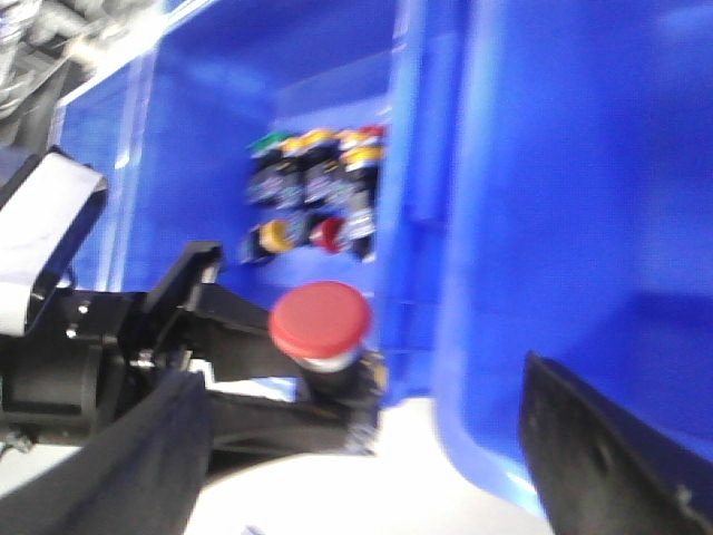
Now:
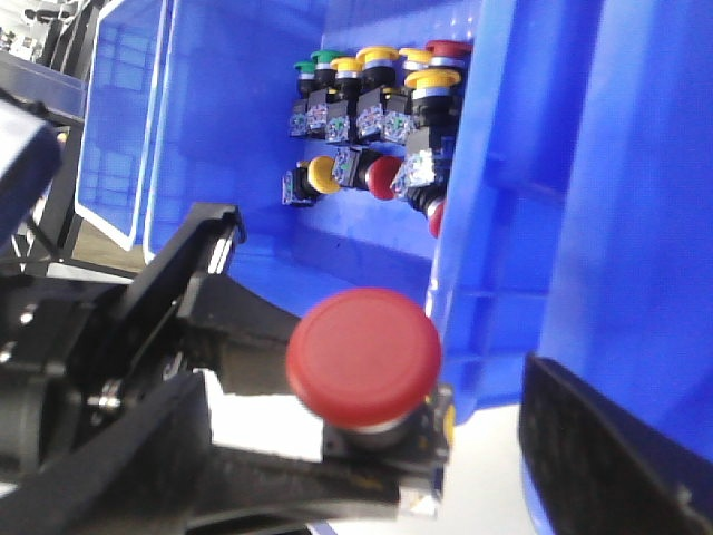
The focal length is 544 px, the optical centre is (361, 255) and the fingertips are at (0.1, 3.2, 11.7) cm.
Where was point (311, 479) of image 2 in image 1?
[288, 413]
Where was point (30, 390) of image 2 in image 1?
[90, 353]
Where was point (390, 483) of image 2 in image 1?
[342, 415]
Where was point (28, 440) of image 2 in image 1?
[88, 389]
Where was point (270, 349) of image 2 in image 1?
[254, 333]
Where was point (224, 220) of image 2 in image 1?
[212, 252]
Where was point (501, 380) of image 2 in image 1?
[424, 373]
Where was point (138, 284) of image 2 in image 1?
[155, 292]
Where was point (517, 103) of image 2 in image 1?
[421, 167]
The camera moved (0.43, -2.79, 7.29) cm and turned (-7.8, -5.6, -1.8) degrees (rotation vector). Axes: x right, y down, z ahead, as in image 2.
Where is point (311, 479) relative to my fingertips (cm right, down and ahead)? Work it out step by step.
Same point in image 1: (288, 413)
Lens distortion: small
Corrected for the turn = (288, 413) rotated by (7.8, 5.6, 1.8) degrees = (339, 333)
Disparity in y = 333 - 479 = -146 px
Pixels from centre = 333 - 255 = 78 px
Depth = (focal length · move down - pixels from centre · move ahead) / disparity = (544 · (-2.79) - 78 · 7.29) / (-146) = (-1517.76 - 568.62) / (-146) = -2086.38 / (-146) = 14.3 cm
Right of the camera = (x - centre x) · depth / focal length = (311 - 361) · 14.3 / 544 = -1.3 cm
Down from the camera = (y - centre y) · depth / focal length = (479 - 255) · 14.3 / 544 = 5.9 cm
Offset = (right, down, depth) - fingertips = (-1.3, 5.9, 14.3) - (0.1, 3.2, 11.7) = (-1.4, 2.7, 2.6) cm
Between the fingers? no
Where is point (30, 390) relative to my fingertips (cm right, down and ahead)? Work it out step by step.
Same point in image 1: (90, 353)
Lens distortion: small
Corrected for the turn = (90, 353) rotated by (7.8, 5.6, 1.8) degrees = (155, 268)
Disparity in x = 155 - 30 = 125 px
Pixels from centre = 155 - 361 = -206 px
Depth = (focal length · move right - pixels from centre · move ahead) / disparity = (544 · 0.43 - (-206) · 7.29) / 125 = (233.92 - (-1501.74)) / 125 = 1735.66 / 125 = 13.9 cm
Right of the camera = (x - centre x) · depth / focal length = (30 - 361) · 13.9 / 544 = -8.5 cm
Down from the camera = (y - centre y) · depth / focal length = (390 - 255) · 13.9 / 544 = 3.4 cm
Offset = (right, down, depth) - fingertips = (-8.5, 3.4, 13.9) - (0.1, 3.2, 11.7) = (-8.6, 0.2, 2.2) cm
Between the fingers? no
